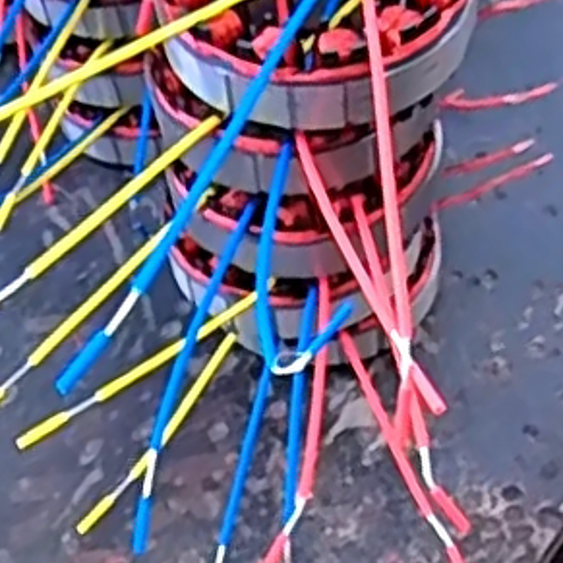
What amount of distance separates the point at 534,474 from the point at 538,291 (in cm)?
7.7

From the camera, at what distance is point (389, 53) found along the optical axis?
288 mm

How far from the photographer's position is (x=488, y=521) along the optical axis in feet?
1.225

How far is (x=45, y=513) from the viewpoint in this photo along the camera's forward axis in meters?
0.387

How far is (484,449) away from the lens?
1.278ft

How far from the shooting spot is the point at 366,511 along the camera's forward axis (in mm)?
379

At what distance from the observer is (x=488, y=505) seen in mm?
377

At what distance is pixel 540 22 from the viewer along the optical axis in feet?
1.656

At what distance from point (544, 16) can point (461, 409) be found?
202 millimetres

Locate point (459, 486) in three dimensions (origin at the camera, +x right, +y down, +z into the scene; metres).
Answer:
(0.059, 0.068, 0.382)

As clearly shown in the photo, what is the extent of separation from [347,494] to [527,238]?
12.9 centimetres

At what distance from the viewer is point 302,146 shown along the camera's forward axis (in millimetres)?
305

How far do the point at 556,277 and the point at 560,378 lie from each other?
1.74 inches

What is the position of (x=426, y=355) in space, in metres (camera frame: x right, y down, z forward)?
(0.053, 0.027, 0.416)

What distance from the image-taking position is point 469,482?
38.2 cm

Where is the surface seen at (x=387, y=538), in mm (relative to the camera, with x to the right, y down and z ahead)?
(35, 84, 373)

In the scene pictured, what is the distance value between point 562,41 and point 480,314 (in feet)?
0.486
